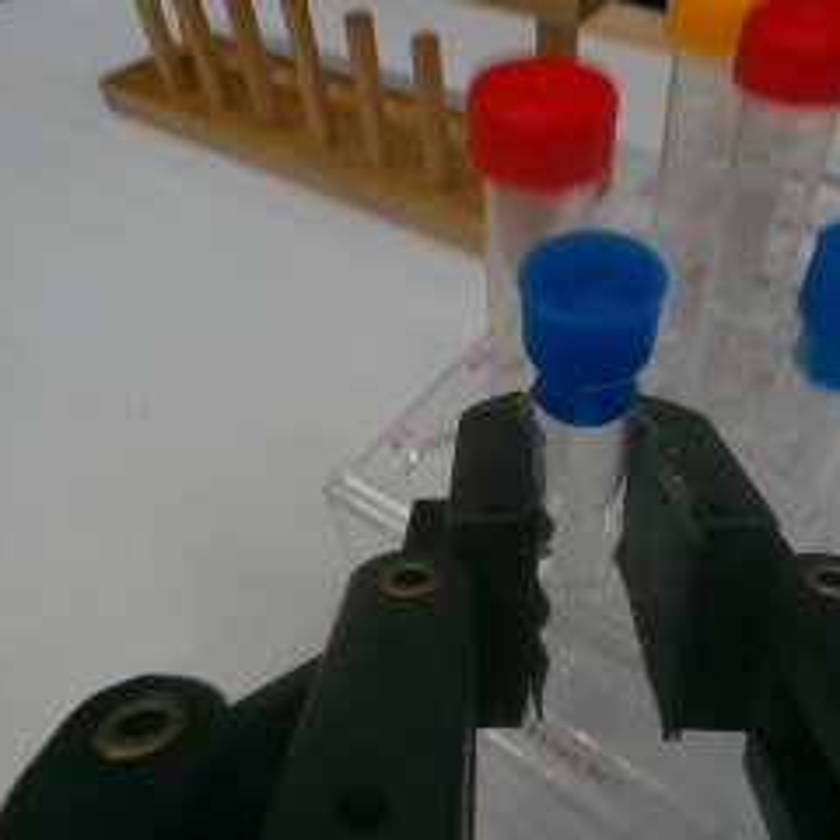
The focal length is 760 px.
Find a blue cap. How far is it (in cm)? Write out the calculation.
Pixel: (593, 278)
Endpoints: (593, 232), (593, 425)
Apparent size = 425 - 232 = 193 px
Physical size ~ 1.9 cm
Depth = focal length * physical size / apparent size = 760 * 1.9 / 193 = 7.5 cm
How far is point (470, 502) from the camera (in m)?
0.08
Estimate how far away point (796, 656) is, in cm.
6.3
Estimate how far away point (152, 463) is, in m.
0.22
